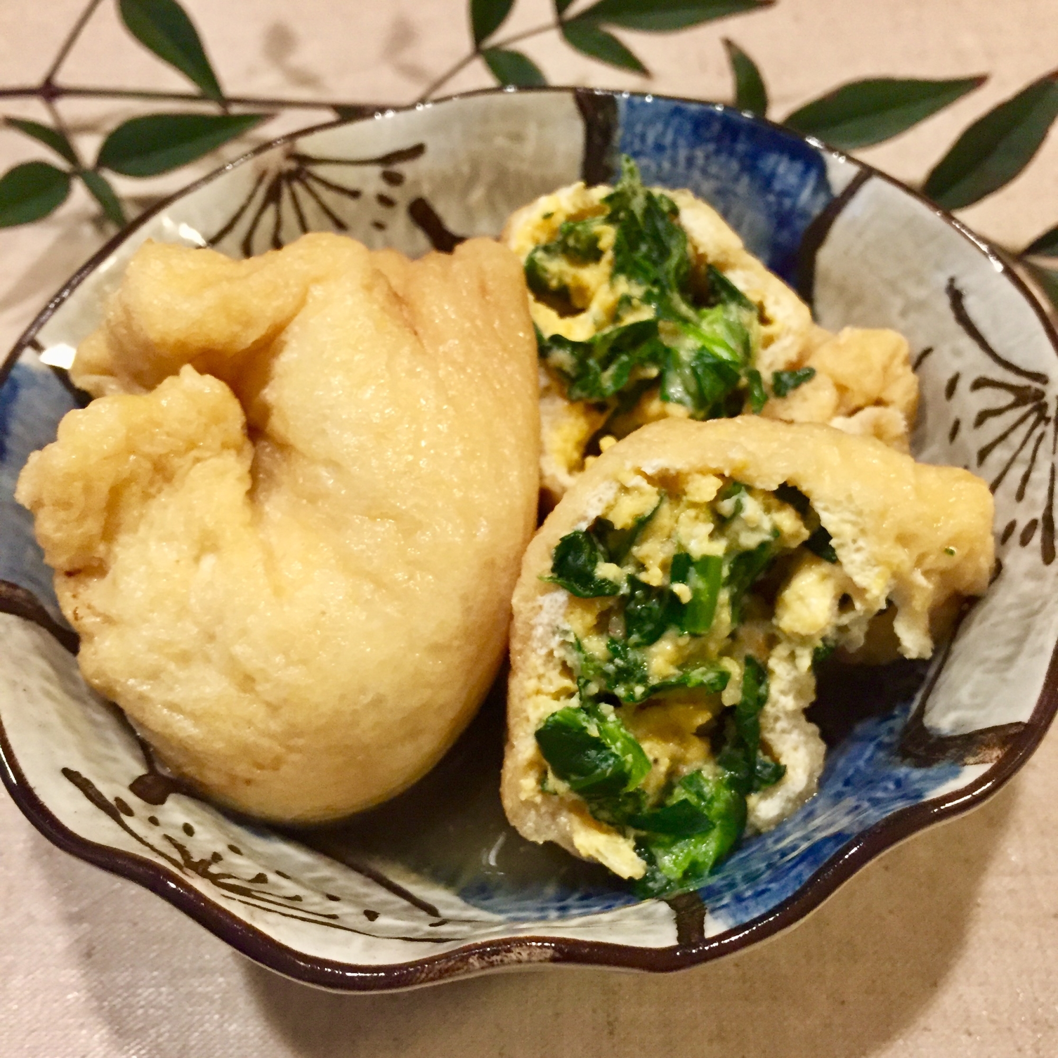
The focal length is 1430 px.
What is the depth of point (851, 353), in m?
0.20
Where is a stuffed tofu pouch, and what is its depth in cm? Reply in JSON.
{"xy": [296, 509], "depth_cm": 18.0}
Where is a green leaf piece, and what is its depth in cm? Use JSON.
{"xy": [876, 109], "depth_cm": 24.1}
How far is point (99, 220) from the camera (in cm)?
25.9
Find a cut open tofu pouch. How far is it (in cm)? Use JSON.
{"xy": [714, 627], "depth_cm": 17.3}
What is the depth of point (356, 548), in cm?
17.6
